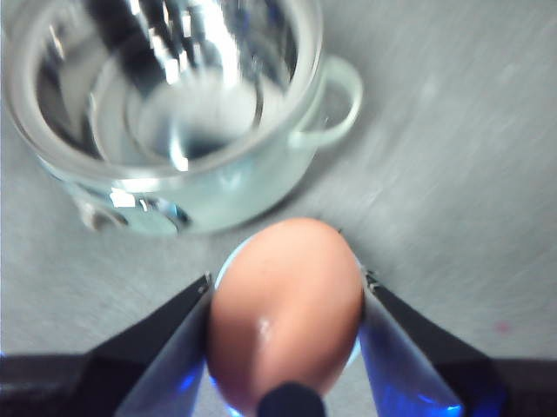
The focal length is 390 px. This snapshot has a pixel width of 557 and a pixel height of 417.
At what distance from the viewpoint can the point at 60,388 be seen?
53 mm

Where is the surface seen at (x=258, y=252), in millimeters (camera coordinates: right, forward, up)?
(-8, 116, -13)

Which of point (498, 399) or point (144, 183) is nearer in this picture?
point (498, 399)

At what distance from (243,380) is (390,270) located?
0.915ft

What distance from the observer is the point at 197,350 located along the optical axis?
0.362 feet

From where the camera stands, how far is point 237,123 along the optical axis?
14.75 inches

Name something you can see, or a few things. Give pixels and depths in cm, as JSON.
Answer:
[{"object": "egg", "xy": [286, 326], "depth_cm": 9.9}]

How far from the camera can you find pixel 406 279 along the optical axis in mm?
352

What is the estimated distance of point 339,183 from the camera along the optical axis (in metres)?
0.386

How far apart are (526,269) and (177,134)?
34.0 centimetres

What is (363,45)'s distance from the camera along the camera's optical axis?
436 mm

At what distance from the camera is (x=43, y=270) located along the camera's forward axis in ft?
1.220

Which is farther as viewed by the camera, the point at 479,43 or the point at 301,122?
the point at 479,43

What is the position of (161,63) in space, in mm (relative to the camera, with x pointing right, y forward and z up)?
(-117, 373, 136)

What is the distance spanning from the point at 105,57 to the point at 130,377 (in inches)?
13.15

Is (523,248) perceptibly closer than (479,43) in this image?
Yes

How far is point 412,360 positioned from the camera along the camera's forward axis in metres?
0.090
